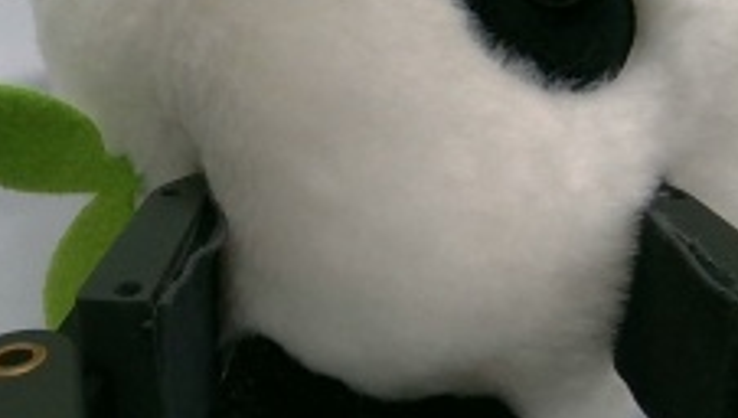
> Determine whether pixel (612, 292) is positioned at a distance of less than 5.6 inches from the camera. (yes/no)
yes
> Pixel (458, 416) is how far from the camera?
3.5 inches
> If you stretched a string from pixel (458, 416) straight to pixel (354, 128), how long would it be?
1.5 inches
